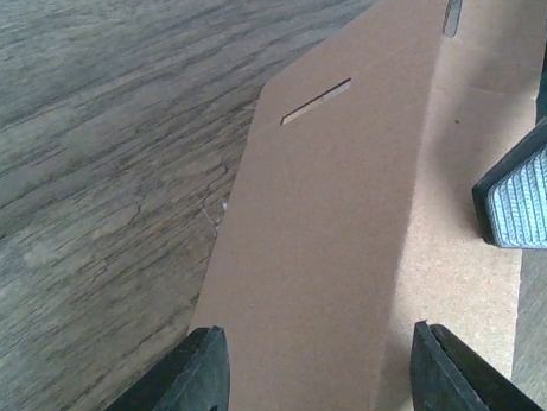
What's the distance from my viewpoint to the spot at column 351, row 278? [meters] Leave out the unit. -> 0.114
Can you tell if the spot at column 272, row 292 is closer to the camera than the spot at column 131, row 377? (Y/N) -> Y
If I'm looking through this camera, how far away is the spot at column 373, row 70? [meters] Leave out the unit. -> 0.143
What depth would a depth sensor at the camera report for the spot at column 19, row 222? [meters] Leave out the unit. -> 0.188
